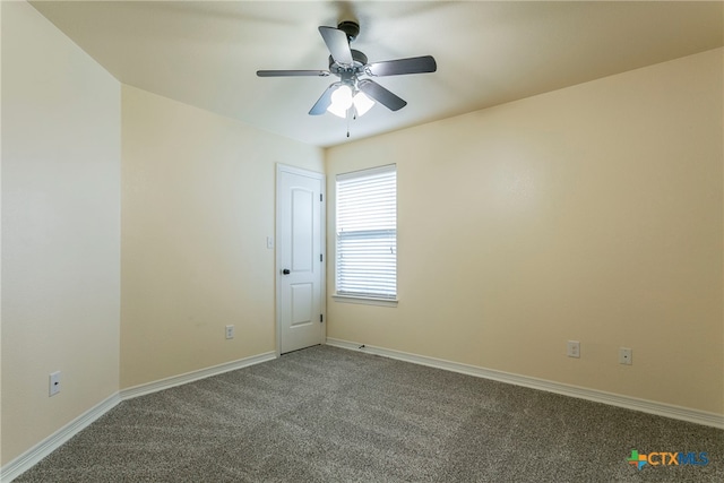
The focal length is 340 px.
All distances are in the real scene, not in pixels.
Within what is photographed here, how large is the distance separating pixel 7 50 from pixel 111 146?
839 mm

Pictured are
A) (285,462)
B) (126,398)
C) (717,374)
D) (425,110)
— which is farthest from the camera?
(425,110)

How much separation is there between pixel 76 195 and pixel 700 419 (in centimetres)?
431

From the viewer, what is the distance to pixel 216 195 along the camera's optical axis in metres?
3.26

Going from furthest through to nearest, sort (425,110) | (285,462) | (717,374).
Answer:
(425,110)
(717,374)
(285,462)

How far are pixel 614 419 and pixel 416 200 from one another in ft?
7.74

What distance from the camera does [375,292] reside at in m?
3.95

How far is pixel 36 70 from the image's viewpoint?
6.27 ft

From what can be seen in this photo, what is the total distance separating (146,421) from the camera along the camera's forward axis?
2.28m

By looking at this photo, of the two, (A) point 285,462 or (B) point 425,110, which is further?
(B) point 425,110

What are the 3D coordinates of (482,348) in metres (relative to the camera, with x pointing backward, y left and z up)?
(-3.15, -1.11, -0.99)

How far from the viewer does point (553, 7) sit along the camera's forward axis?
1.87m

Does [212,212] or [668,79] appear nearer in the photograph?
[668,79]

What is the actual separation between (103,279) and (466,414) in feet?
9.01

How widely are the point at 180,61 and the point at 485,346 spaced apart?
3.34 metres

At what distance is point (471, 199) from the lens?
3.24 m

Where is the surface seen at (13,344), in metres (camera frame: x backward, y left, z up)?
(-1.76, 1.80, -0.53)

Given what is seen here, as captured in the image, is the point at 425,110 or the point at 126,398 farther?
the point at 425,110

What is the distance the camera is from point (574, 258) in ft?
8.92

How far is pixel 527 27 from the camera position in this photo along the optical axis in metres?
2.04

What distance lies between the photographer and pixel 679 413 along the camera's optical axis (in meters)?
2.31

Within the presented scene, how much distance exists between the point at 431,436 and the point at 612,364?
153cm

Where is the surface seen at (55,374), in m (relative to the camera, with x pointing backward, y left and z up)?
(-2.03, 1.81, -0.79)
